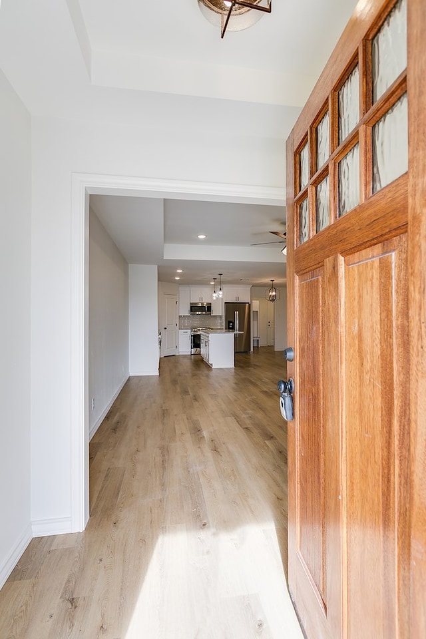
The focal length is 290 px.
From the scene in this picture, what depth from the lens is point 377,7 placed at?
0.69 metres

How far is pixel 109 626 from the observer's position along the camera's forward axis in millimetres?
1203

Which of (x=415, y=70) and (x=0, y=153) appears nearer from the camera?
(x=415, y=70)

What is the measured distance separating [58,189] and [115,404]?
3292 millimetres

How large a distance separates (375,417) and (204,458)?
88.2 inches

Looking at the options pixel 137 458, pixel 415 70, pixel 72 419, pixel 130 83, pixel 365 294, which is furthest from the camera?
pixel 137 458

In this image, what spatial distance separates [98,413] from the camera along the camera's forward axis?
11.2 feet

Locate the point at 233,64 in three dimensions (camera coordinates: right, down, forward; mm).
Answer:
(113, -1366, 1546)

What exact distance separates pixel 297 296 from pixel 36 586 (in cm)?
186

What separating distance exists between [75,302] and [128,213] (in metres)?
1.75

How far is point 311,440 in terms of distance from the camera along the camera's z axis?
43.4 inches

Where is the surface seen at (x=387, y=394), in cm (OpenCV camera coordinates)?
(41, 18, 67)

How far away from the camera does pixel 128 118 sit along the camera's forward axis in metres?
1.72

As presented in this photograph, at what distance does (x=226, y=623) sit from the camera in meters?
1.23

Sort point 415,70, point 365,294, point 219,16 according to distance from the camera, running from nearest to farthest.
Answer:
point 415,70 < point 365,294 < point 219,16

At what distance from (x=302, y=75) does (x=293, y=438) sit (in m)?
1.93

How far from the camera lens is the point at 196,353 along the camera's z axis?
9898mm

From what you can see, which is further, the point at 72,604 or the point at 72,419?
the point at 72,419

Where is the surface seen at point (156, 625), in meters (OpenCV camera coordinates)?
(-0.24, 1.29, 1.21)

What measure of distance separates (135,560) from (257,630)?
69 cm

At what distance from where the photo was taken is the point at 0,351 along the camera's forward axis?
1.40 m

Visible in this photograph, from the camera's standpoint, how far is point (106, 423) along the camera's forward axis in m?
3.52

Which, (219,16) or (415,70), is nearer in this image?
(415,70)
